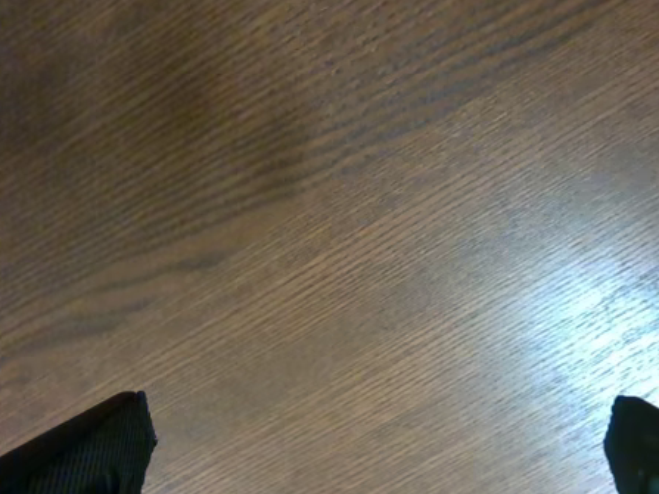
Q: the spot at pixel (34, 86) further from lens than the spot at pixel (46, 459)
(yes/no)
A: yes
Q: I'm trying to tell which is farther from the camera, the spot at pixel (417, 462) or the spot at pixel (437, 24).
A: the spot at pixel (417, 462)
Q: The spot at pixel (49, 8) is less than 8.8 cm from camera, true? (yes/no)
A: no
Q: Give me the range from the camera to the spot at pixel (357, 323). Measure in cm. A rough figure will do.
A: 20 cm
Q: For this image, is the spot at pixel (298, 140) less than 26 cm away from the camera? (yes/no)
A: yes
